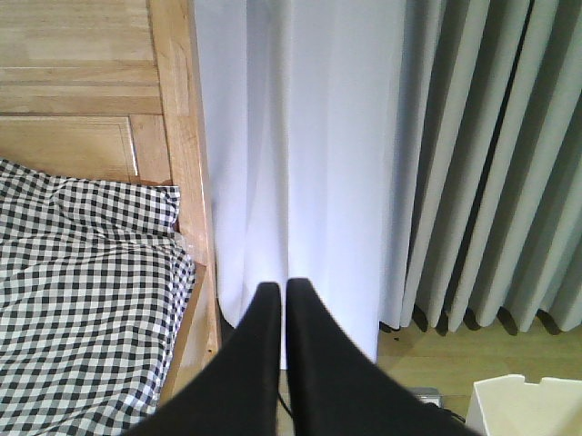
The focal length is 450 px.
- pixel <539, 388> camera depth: 26.7 in.
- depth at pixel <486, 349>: 51.9 in.
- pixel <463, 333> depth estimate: 53.8 in.
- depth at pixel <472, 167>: 42.6 in.
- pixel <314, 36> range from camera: 33.8 in.
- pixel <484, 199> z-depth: 43.7 in.
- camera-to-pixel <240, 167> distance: 39.5 in.
